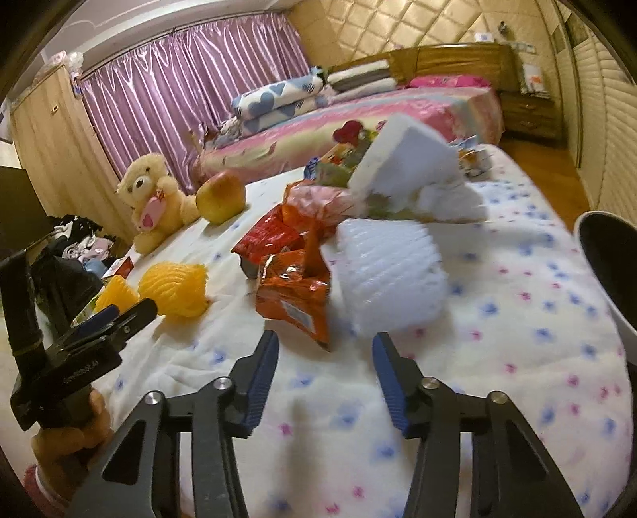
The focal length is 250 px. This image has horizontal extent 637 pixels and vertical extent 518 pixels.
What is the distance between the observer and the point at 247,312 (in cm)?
19.4

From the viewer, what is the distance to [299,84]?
1358 mm

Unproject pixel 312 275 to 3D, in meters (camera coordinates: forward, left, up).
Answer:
(0.147, 0.006, 0.000)

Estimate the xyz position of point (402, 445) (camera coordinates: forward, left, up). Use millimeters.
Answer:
(91, -37, -79)

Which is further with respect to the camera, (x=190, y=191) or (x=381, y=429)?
(x=190, y=191)

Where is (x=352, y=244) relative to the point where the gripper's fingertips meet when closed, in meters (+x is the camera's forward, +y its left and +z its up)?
(0.001, -0.015, 0.053)

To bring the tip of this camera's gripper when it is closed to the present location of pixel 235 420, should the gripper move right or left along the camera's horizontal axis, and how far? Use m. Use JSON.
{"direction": "left", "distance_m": 0.029}

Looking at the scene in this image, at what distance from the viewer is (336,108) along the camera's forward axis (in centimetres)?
111.8

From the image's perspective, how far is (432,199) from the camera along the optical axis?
0.18 meters

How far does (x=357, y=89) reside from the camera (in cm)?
152.7

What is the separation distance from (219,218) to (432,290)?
1.120 ft

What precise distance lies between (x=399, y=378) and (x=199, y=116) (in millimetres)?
2668

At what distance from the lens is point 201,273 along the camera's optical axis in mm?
204

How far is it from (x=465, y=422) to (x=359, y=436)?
5.8 centimetres

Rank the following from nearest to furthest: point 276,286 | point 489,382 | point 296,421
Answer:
1. point 489,382
2. point 296,421
3. point 276,286

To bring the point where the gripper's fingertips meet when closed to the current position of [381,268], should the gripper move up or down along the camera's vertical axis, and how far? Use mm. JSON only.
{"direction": "up", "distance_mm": 40}

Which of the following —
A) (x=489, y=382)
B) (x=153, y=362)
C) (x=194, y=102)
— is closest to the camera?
(x=489, y=382)

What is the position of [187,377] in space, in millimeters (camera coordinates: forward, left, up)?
(161, 107, -80)

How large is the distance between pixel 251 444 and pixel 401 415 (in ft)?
0.30

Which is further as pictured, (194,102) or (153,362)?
(194,102)

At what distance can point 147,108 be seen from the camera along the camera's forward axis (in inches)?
56.97

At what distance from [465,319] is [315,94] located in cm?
192.2

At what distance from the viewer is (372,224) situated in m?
0.14

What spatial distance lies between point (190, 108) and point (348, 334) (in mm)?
2636

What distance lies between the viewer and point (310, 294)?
13.4 cm

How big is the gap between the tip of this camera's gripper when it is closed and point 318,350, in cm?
2.1
